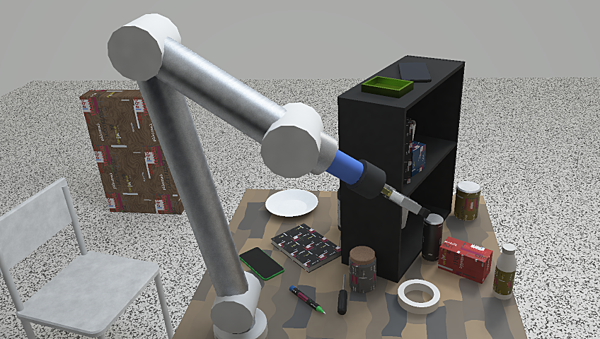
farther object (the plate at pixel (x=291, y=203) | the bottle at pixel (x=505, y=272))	the plate
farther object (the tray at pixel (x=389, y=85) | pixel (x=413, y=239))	pixel (x=413, y=239)
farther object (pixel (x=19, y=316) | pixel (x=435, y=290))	pixel (x=19, y=316)
